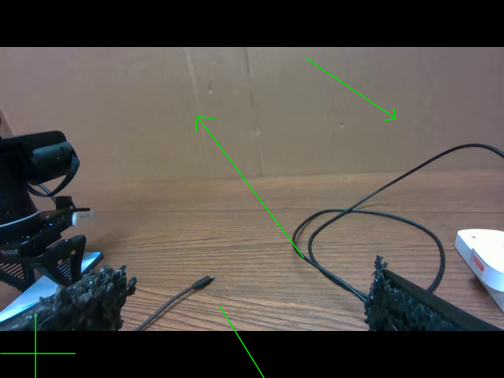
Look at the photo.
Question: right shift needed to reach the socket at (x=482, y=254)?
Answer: yes

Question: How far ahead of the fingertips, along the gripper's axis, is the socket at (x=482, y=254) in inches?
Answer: roughly 5.5 inches

